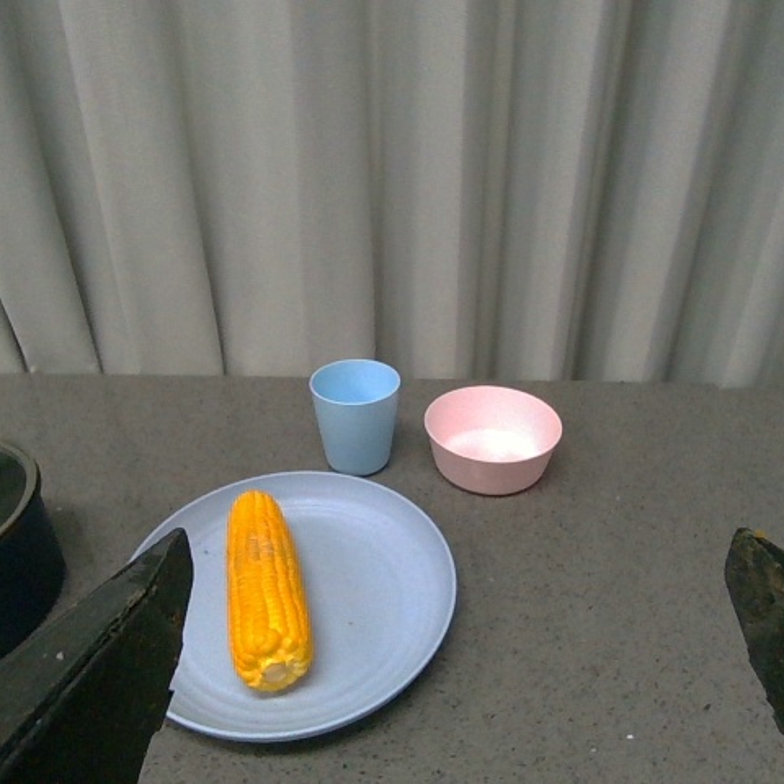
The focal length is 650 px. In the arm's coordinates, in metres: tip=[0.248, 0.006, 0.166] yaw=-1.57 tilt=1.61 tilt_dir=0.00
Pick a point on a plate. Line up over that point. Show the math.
Plate: pixel (376, 572)
Spot straight below the gripper: below the image
Error right in the image: about -0.025 m
Error up in the image: about 0.279 m
Image right, in the arm's axes = (cos(yaw), sin(yaw)) = (cos(-1.57), sin(-1.57)) = (0.001, -1.000)
Image up, in the arm's axes = (-sin(yaw), cos(yaw)) = (1.000, 0.001)
Move = error right * image right + error up * image up = -0.025 * (0.001, -1.000) + 0.279 * (1.000, 0.001) = (0.279, 0.025) m
New position = tip + move = (0.248, 0.006) + (0.279, 0.025) = (0.527, 0.031) m
Length of the move = sqrt(0.279^2 + 0.025^2) = 0.280 m
Lined up to begin with (within 0.02 m)? 0.280 >= 0.02, so no
